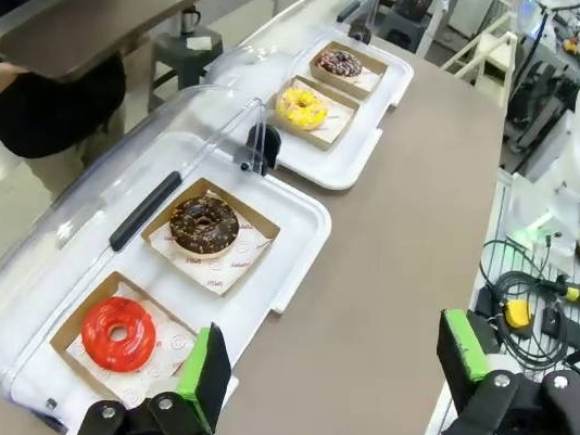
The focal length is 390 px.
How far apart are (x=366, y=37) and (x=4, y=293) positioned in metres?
0.850

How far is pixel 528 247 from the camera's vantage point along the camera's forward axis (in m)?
0.822

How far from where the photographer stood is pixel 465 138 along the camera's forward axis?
2.541 feet

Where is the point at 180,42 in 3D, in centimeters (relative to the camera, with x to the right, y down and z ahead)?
(-48.2, -76.5, 156.9)

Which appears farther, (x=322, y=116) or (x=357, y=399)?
(x=322, y=116)

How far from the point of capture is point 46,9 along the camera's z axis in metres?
0.479

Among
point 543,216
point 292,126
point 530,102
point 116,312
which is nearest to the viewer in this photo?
point 116,312

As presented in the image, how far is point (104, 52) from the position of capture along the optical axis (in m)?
0.438

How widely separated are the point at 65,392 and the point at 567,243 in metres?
1.053

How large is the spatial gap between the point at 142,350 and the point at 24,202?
1470 mm

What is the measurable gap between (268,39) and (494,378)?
1.850 ft

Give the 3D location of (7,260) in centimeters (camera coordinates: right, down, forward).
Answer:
(-28.2, 4.5, 32.0)

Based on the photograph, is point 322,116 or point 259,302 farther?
point 322,116

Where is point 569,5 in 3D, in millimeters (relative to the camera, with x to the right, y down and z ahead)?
(1360, -1026, 1364)

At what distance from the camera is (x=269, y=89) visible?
49.9cm

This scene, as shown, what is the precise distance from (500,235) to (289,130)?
0.561m

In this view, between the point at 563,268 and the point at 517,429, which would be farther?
the point at 563,268

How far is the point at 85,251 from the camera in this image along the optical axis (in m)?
0.317

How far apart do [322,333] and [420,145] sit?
0.430 metres

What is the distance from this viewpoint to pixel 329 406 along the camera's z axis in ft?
1.469

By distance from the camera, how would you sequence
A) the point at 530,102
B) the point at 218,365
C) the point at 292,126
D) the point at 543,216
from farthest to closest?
1. the point at 530,102
2. the point at 543,216
3. the point at 292,126
4. the point at 218,365

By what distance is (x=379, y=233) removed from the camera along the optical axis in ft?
1.971

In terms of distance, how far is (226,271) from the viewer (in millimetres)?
515
